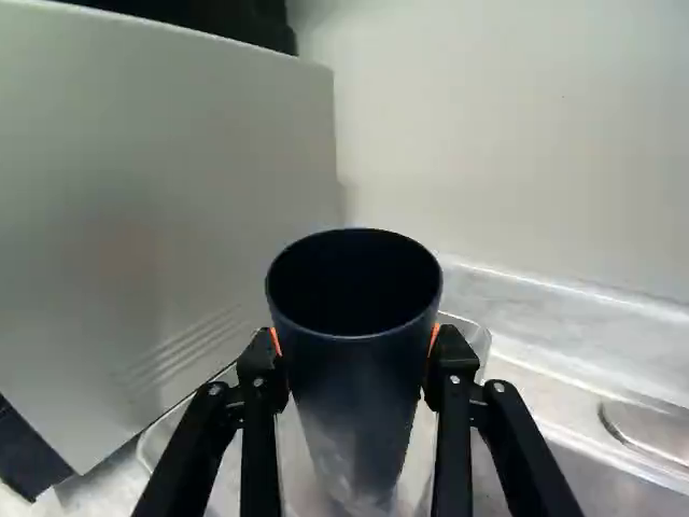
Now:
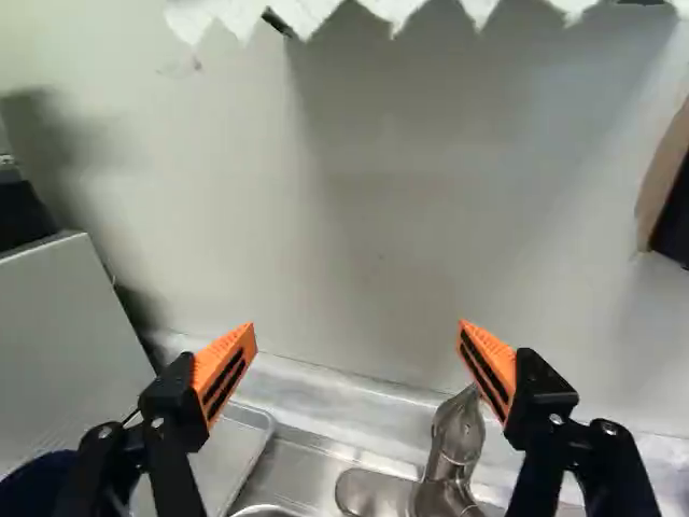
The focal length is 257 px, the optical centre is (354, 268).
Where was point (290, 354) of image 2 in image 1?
[507, 256]
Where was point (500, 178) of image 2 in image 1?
out of view
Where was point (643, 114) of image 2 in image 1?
out of view
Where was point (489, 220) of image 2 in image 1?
out of view
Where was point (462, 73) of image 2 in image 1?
out of view
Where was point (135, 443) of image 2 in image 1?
on the gripper
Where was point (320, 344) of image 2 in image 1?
[569, 237]
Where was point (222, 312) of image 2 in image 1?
[427, 199]
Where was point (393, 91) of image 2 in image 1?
out of view
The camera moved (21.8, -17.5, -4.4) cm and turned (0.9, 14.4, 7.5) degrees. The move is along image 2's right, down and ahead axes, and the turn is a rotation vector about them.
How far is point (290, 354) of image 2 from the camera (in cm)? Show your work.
Match in image 1: (507, 256)
Lens distortion: small
Without the rotation = (507, 256) rotated by (-0.9, -14.4, -7.5) degrees = (427, 247)
Parallax in x = 427 - 290 = 137 px
Pixels from centre = 427 - 354 = 73 px
Depth = (focal length × move right - pixels from centre × move ahead) / parallax = (257 × 21.8 - 73 × (-4.4)) / 137 = (5602.6 - (-321.2)) / 137 = 5923.8 / 137 = 43.2 cm
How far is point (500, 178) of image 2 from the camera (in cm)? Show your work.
Match in image 1: out of view, so can't triangulate
Depth ≈ 24.0 cm
